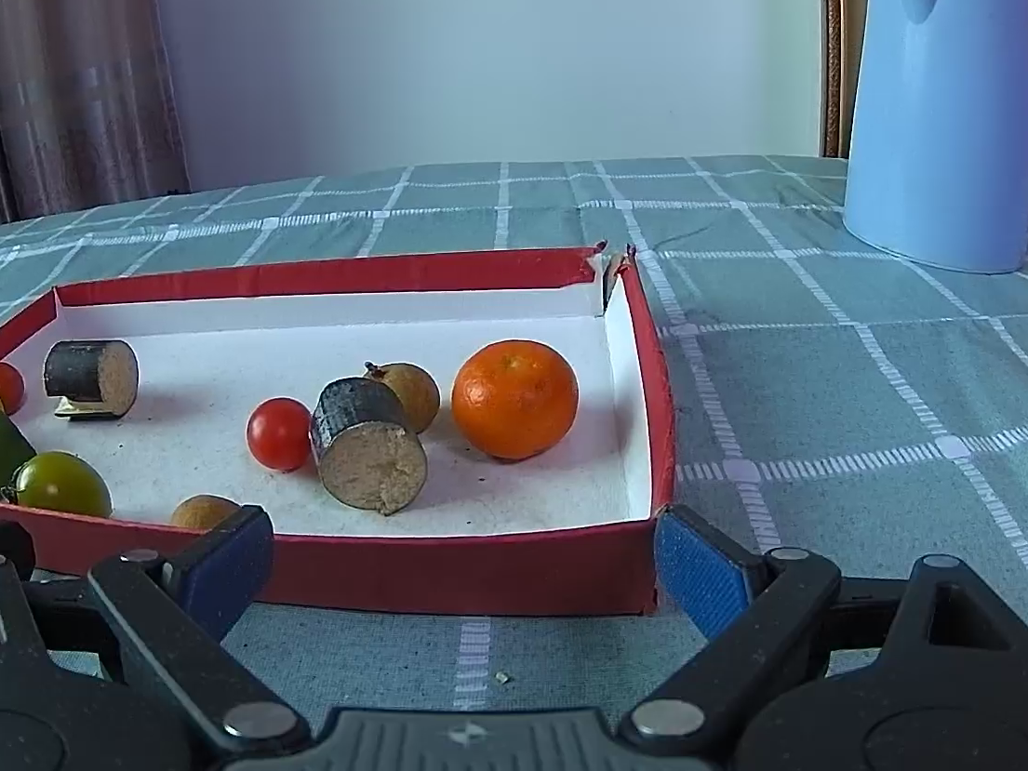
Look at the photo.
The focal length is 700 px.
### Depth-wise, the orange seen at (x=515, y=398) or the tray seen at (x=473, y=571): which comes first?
tray

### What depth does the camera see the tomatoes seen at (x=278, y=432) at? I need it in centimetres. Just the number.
24.1

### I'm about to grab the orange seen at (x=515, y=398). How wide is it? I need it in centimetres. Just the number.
4.4

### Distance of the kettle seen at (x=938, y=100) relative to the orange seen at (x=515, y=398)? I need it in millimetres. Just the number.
348

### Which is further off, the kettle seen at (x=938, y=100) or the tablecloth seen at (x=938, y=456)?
kettle

